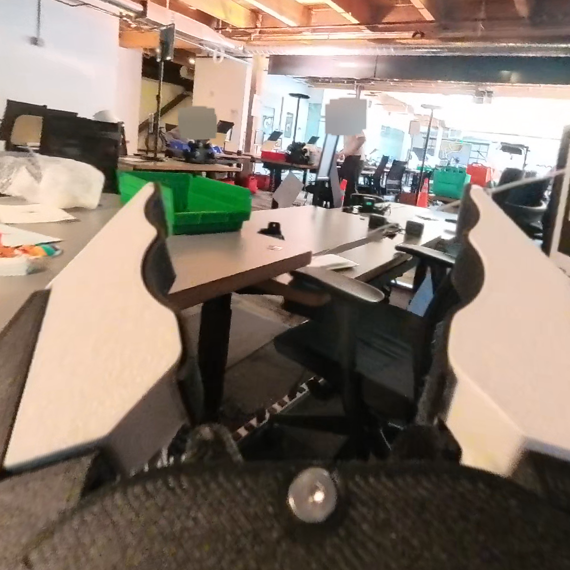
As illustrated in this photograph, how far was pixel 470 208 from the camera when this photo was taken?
0.113 metres

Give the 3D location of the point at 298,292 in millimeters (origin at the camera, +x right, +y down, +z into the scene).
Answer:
(37, 5, 960)

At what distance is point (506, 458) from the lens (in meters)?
0.066

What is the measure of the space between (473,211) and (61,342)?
105 mm

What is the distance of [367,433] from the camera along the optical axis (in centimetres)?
127.6

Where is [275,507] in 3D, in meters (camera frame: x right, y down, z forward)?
(-0.001, 0.026, 0.054)

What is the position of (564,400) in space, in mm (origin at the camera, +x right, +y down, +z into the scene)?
(46, 18, 66)

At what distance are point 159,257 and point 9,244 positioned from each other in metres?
0.736

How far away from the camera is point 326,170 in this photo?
2.350 meters

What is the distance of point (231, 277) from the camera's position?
0.688m

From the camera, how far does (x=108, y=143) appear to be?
8.180 ft

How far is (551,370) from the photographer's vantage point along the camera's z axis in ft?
0.228

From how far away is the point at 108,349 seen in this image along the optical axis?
79mm

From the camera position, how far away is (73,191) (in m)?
0.962
